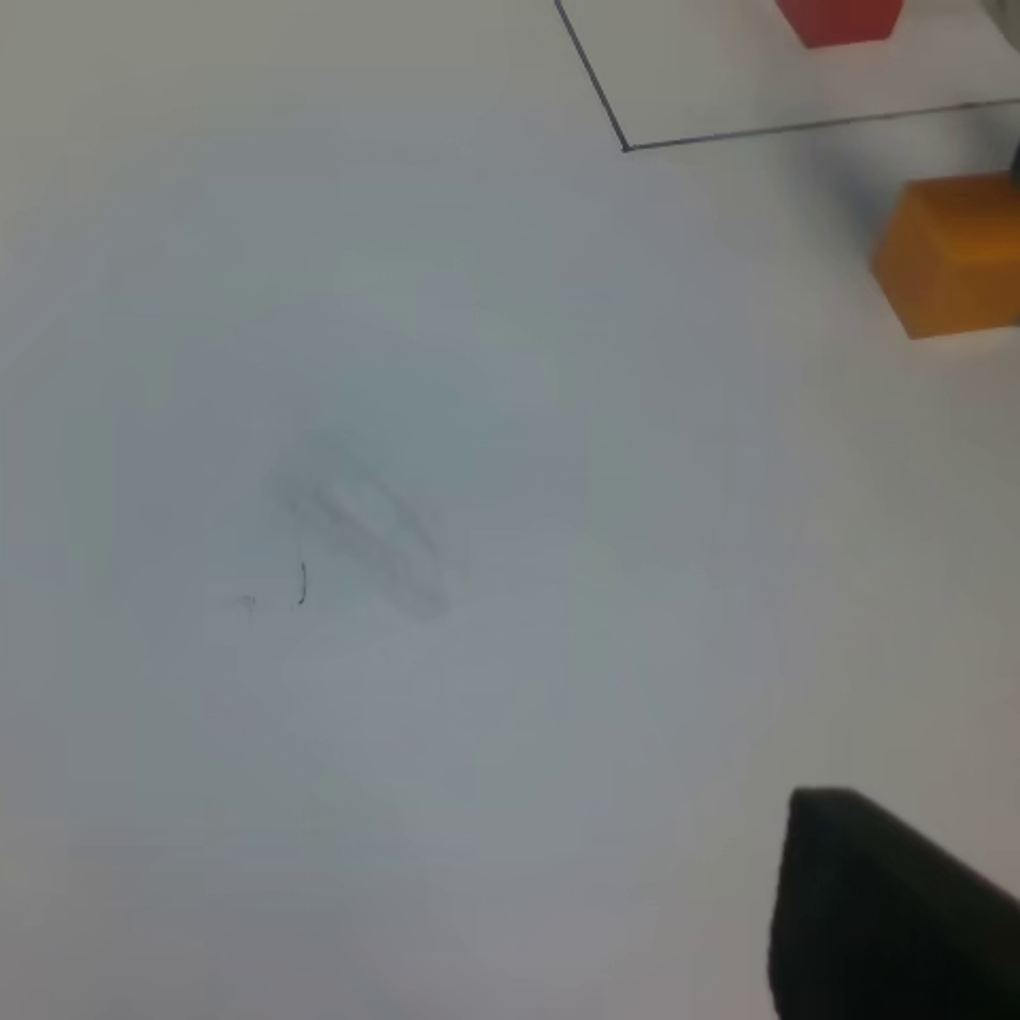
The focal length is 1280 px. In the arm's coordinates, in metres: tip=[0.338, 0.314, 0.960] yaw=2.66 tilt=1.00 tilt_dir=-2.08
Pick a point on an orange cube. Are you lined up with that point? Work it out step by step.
Orange cube: at (946, 264)
Where the gripper would land if it went straight down: below the image
Offset right in the image ≈ 0.209 m
Offset up in the image ≈ 0.273 m
Image right, in the arm's axes = (cos(yaw), sin(yaw)) = (cos(2.66), sin(2.66)) = (-0.886, 0.463)
Image up, in the arm's axes = (-sin(yaw), cos(yaw)) = (-0.463, -0.886)
Move = offset right * image right + offset up * image up = 0.209 * (-0.886, 0.463) + 0.273 * (-0.463, -0.886) = (-0.312, -0.145) m
Goal = tip + move = (0.338, 0.314) + (-0.312, -0.145) = (0.026, 0.169) m
Distance to move = sqrt((-0.312)^2 + (-0.145)^2) = 0.344 m
Lined up (within 0.02 m)? 0.344 >= 0.02, so no
